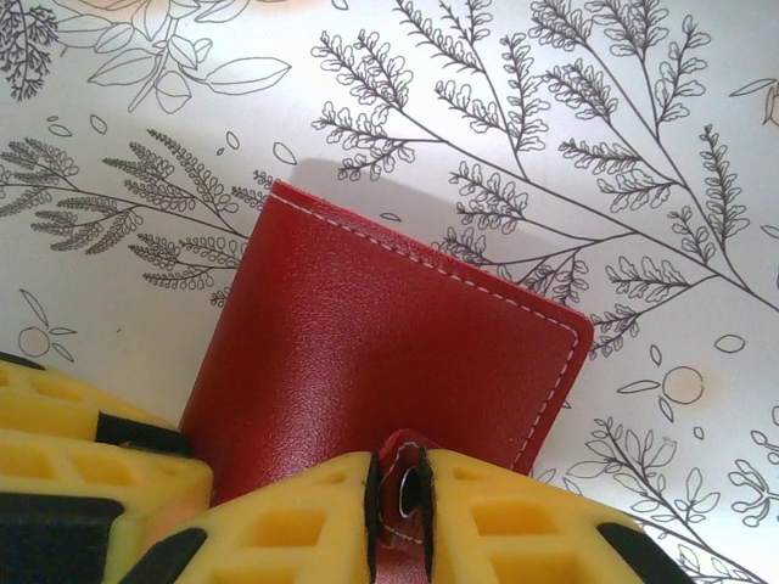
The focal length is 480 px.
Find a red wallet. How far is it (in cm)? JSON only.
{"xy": [358, 335], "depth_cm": 9.6}
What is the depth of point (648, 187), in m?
0.106
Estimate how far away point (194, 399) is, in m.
0.108
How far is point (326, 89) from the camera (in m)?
0.111
